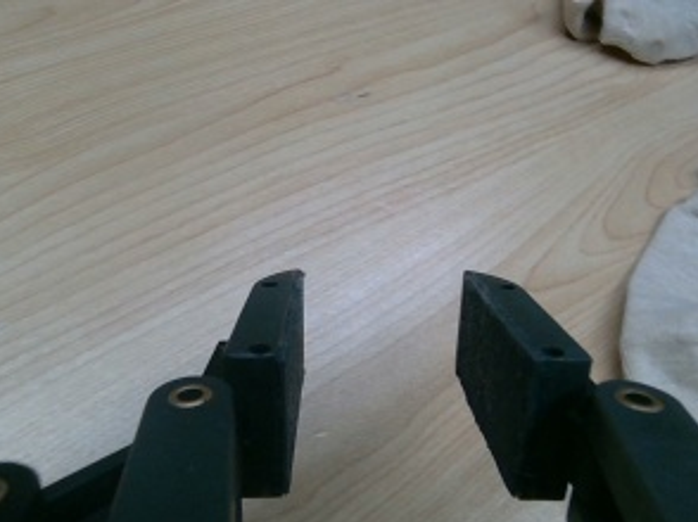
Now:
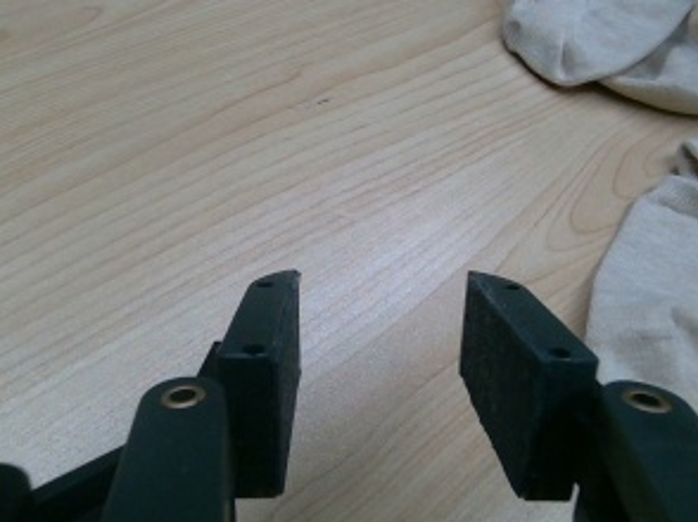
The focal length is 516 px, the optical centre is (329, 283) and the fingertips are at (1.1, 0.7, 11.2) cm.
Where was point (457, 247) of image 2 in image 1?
[493, 245]
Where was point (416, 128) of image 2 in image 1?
[454, 127]
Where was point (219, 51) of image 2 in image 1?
[261, 40]
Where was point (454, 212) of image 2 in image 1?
[491, 211]
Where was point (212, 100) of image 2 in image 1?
[255, 88]
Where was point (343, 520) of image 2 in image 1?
out of view
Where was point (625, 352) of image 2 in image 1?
[660, 355]
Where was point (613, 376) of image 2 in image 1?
[635, 377]
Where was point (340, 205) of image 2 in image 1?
[380, 197]
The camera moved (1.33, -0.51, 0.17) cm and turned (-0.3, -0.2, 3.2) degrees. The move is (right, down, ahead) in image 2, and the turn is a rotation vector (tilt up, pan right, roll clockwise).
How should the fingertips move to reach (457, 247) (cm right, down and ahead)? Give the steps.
Same point in image 1: (493, 245)
Lens distortion: small
Without the rotation = (493, 245) rotated by (0.3, 0.2, -3.2) degrees = (493, 233)
Disparity in x = 493 - 457 = 36 px
Pixels from centre = 493 - 329 = 164 px
Depth = (focal length * move right - pixels from centre * move ahead) / disparity = (516 * 1.33 - 164 * 0.17) / 36 = (686.28 - 27.88) / 36 = 658.4 / 36 = 18.3 cm
Right of the camera = (x - centre x) * depth / focal length = (457 - 329) * 18.3 / 516 = 4.5 cm
Down from the camera = (y - centre y) * depth / focal length = (247 - 283) * 18.3 / 516 = -1.3 cm
Offset = (right, down, depth) - fingertips = (4.5, -1.3, 18.3) - (1.1, 0.7, 11.2) = (3.4, -2.0, 7.1) cm
Would the fingertips close on that exact spot? no
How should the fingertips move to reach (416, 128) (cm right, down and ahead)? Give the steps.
Same point in image 1: (454, 127)
Lens distortion: small
Without the rotation = (454, 127) rotated by (0.3, 0.2, -3.2) degrees = (447, 117)
Disparity in x = 447 - 416 = 31 px
Pixels from centre = 447 - 329 = 118 px
Depth = (focal length * move right - pixels from centre * move ahead) / disparity = (516 * 1.33 - 118 * 0.17) / 31 = (686.28 - 20.06) / 31 = 666.22 / 31 = 21.5 cm
Right of the camera = (x - centre x) * depth / focal length = (416 - 329) * 21.5 / 516 = 3.6 cm
Down from the camera = (y - centre y) * depth / focal length = (128 - 283) * 21.5 / 516 = -6.5 cm
Offset = (right, down, depth) - fingertips = (3.6, -6.5, 21.5) - (1.1, 0.7, 11.2) = (2.5, -7.2, 10.3) cm
Would the fingertips close on that exact spot? no
